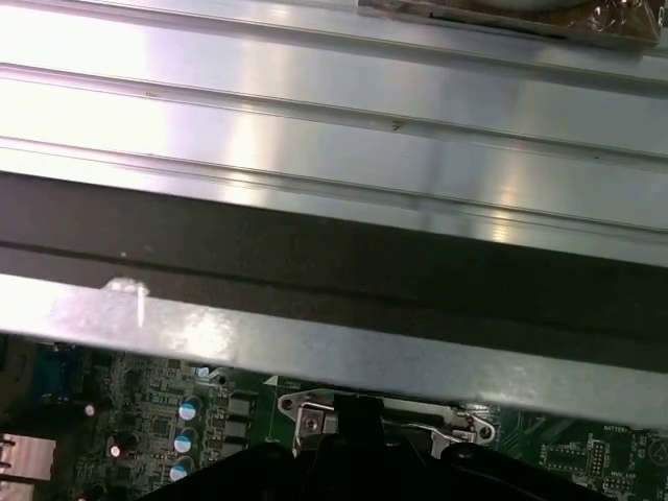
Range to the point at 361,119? 23.2 cm.
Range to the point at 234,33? 22.8 cm.
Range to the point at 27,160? 23.0 cm.
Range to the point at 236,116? 23.1 cm.
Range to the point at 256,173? 23.2 cm.
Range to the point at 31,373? 18.6 cm.
